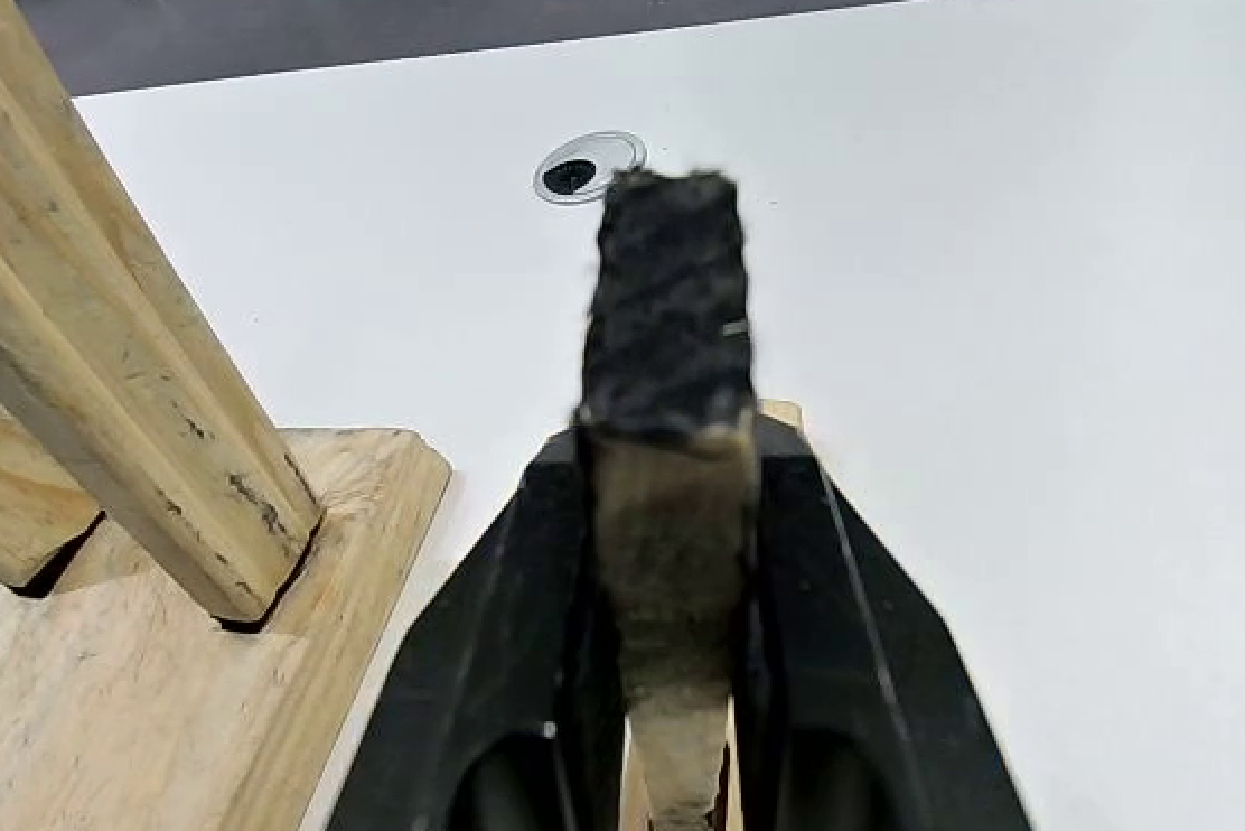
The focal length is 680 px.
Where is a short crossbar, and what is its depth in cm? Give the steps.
Position in the image: (668, 370)
Edges: (594, 509), (753, 509)
Span in the image = 753 − 594 = 159 px
Physical span ≈ 1.4 cm
Depth = focal length × physical span ÷ span in the image = 680 × 1.4 ÷ 159 = 6.0 cm
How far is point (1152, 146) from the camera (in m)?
0.248
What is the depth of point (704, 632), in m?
0.069
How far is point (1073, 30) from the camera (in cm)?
29.8
